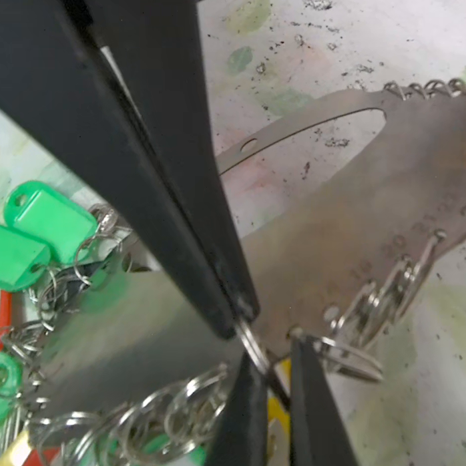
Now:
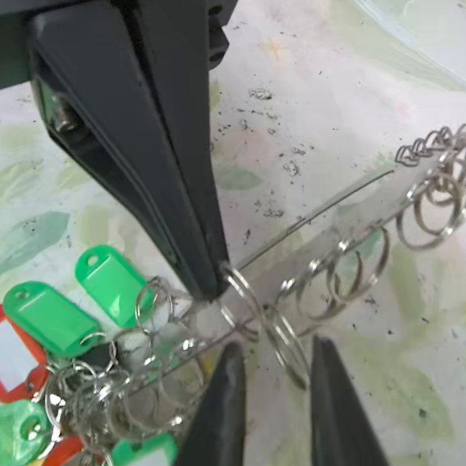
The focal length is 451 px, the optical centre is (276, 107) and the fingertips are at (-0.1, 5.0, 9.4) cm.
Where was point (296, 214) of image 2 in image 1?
[364, 144]
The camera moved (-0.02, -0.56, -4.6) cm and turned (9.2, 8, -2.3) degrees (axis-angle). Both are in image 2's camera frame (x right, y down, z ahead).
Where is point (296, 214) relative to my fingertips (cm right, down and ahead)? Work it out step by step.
In image 1: (364, 144)
Lens distortion: small
Without the rotation = (364, 144) rotated by (-9.2, -8, 2.3) degrees = (298, 220)
Shift in y = 220 − 214 = 6 px, too small to triangulate
Depth ≈ 27.7 cm
Right of the camera ≈ 1.2 cm
Down from the camera ≈ 6.2 cm
Offset = (right, down, depth) − fingertips = (1.2, 6.2, 27.7) − (-0.1, 5.0, 9.4) = (1.3, 1.2, 18.3) cm
Between the fingers? no
